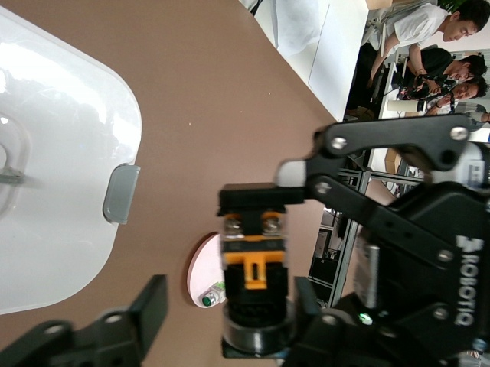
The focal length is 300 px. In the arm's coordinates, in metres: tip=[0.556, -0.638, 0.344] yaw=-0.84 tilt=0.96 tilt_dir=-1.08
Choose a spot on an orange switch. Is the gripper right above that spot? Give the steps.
Orange switch: pixel (255, 284)
Where the gripper would land: (228, 298)
Error right in the picture ~ -0.005 m (as if seen from straight overhead; perspective puts the point's pixel right of the landing spot)
Error up in the picture ~ 0.021 m
Picture right, in the arm's axes = (cos(yaw), sin(yaw)) = (cos(-0.84), sin(-0.84)) = (0.667, -0.745)
Picture up, in the arm's axes = (-sin(yaw), cos(yaw)) = (0.745, 0.667)
Move = error right * picture right + error up * picture up = -0.005 * (0.667, -0.745) + 0.021 * (0.745, 0.667) = (0.012, 0.018) m
Target = tip + move = (0.556, -0.638) + (0.012, 0.018) = (0.568, -0.620) m
Distance to move = sqrt(0.012**2 + 0.018**2) = 0.022 m
Lined up (within 0.02 m)? 0.022 >= 0.02, so no
